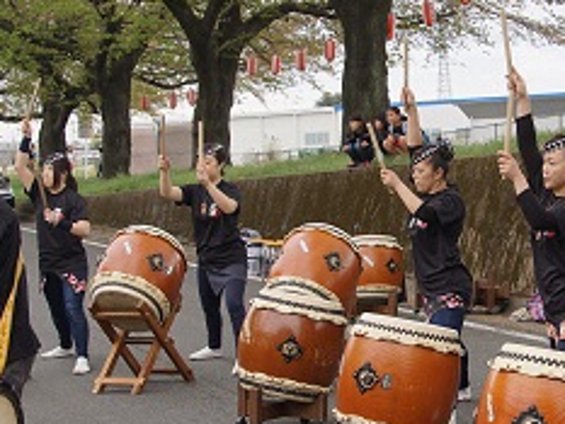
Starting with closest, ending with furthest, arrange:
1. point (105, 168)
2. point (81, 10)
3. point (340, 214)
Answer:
1. point (340, 214)
2. point (81, 10)
3. point (105, 168)

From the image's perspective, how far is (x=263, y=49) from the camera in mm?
39371

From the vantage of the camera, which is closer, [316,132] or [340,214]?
[340,214]

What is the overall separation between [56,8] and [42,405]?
2526cm

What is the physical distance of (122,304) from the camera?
10.7m

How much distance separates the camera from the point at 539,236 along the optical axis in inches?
298

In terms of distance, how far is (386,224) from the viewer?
63.9 feet

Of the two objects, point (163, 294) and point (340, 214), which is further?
point (340, 214)

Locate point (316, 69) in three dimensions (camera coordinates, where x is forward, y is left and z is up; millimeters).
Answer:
(41731, -1047, 4354)

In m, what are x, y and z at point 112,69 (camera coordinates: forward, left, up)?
(39.09, 4.71, 4.00)

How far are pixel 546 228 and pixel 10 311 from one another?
9.32 ft

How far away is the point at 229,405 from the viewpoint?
1016 cm

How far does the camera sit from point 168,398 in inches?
418

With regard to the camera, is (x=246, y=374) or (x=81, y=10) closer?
(x=246, y=374)

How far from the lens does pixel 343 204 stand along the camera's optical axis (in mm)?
21288

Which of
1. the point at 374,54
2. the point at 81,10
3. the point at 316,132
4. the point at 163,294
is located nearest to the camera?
the point at 163,294

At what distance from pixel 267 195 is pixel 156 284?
13883mm

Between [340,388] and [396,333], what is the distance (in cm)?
46

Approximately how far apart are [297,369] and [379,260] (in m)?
3.01

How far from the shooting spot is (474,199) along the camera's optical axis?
1729cm

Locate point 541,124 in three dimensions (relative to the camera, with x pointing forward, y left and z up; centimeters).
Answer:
(2922, -562, 190)

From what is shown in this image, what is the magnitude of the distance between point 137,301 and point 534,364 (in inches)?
206

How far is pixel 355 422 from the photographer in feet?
24.2
